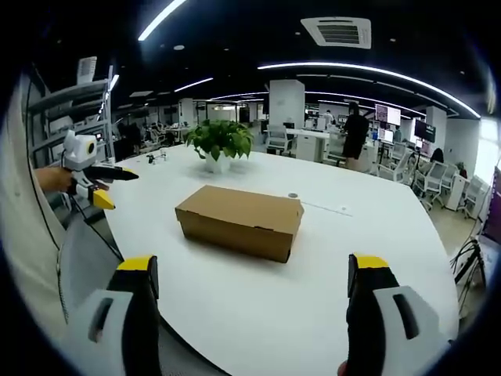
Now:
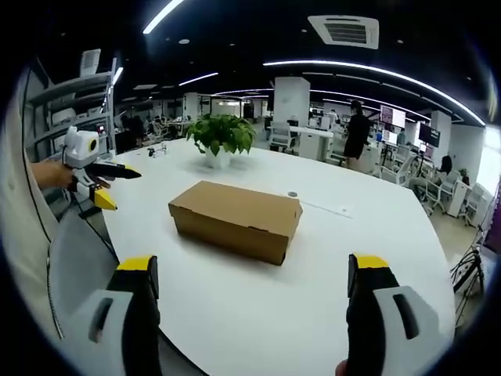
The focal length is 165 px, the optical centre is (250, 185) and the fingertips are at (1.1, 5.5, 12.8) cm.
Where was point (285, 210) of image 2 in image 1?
[287, 210]
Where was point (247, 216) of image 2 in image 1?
[251, 217]
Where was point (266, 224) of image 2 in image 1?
[270, 224]
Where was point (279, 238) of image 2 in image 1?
[284, 236]
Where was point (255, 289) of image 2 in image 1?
[262, 286]
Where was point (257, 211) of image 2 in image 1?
[261, 212]
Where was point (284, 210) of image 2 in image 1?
[286, 210]
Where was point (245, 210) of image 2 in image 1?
[249, 211]
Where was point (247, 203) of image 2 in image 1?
[251, 205]
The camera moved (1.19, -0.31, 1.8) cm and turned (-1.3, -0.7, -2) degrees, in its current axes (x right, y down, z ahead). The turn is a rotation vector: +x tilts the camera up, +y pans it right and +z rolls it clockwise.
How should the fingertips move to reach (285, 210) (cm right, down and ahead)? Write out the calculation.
Match in image 1: (287, 210)
Lens distortion: small
Without the rotation = (287, 210) rotated by (1.3, 0.7, 2) degrees = (288, 208)
Shift in x = 288 - 285 = 3 px, too small to triangulate
Estimated depth ≈ 36.7 cm
Right of the camera = (x - centre x) × depth / focal length = (285 - 250) × 36.7 / 165 = 7.8 cm
Down from the camera = (y - centre y) × depth / focal length = (210 - 185) × 36.7 / 165 = 5.6 cm
Offset = (right, down, depth) - fingertips = (7.8, 5.6, 36.7) - (1.1, 5.5, 12.8) = (6.7, 0.1, 23.9) cm
Between the fingers? no
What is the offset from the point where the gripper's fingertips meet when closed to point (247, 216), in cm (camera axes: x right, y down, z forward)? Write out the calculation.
Match in image 1: (251, 217)
Lens distortion: small
Without the rotation = (251, 217) rotated by (1.3, 0.7, 2) degrees = (252, 213)
Shift in x = 252 - 247 = 5 px, too small to triangulate
Estimated depth ≈ 34.3 cm
Right of the camera ≈ -0.6 cm
Down from the camera ≈ 6.6 cm
Offset = (right, down, depth) - fingertips = (-0.6, 6.6, 34.3) - (1.1, 5.5, 12.8) = (-1.7, 1.1, 21.5) cm
Between the fingers? no
